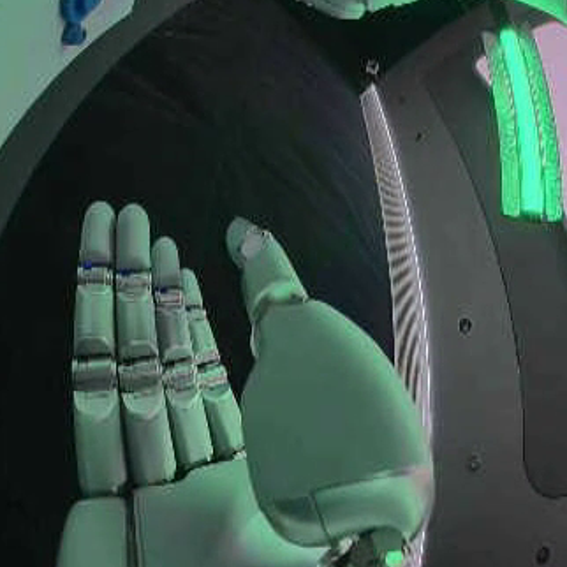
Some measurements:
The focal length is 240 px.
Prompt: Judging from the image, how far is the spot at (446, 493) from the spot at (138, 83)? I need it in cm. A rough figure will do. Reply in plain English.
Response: Straight line: 202 cm.

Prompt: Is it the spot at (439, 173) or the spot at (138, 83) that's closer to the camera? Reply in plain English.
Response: The spot at (138, 83) is nearer the lens.

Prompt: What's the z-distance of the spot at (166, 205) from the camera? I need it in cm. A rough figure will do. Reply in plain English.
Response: That's 62 cm.

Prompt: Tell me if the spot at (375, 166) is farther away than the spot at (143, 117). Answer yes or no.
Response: Yes.

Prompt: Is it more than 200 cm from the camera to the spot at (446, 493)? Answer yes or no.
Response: No.

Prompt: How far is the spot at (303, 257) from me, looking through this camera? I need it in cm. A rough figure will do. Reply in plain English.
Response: Estimated at 96 cm.

